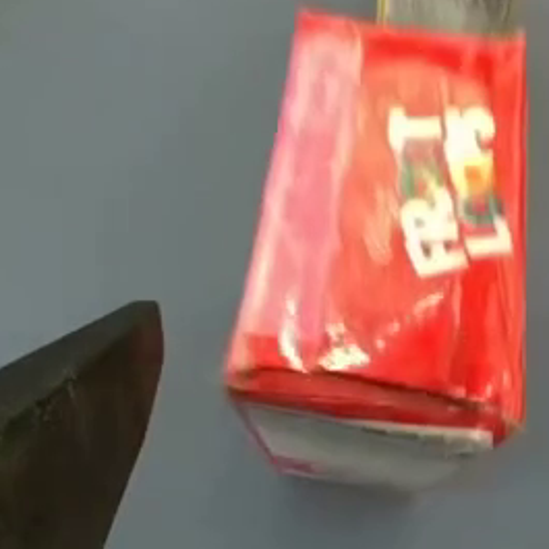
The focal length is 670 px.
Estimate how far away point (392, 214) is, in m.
0.108
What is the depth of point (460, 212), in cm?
10.7
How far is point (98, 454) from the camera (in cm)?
8.4
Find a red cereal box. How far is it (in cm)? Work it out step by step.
Location: (376, 361)
Opposite edges: (256, 238), (523, 270)
Span in the image = √((523 − 256)² + (270 − 238)²) = 269 px
Real span ≈ 4.2 cm
Distance from the camera = focal length × real span / span in the image = 670 × 4.2 / 269 = 10.5 cm
